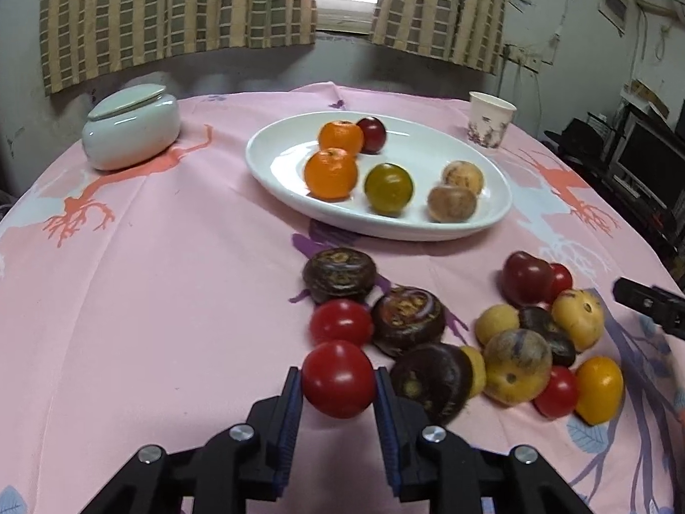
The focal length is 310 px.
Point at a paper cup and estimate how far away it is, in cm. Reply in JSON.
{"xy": [491, 115], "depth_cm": 33.8}
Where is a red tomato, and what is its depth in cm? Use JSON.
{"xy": [337, 373], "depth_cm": 10.9}
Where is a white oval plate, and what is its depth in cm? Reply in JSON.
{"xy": [279, 151], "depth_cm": 28.5}
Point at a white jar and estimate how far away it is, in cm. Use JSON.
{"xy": [136, 121], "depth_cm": 25.3}
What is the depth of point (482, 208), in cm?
25.5
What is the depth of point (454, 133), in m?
0.411
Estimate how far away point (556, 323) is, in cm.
16.2
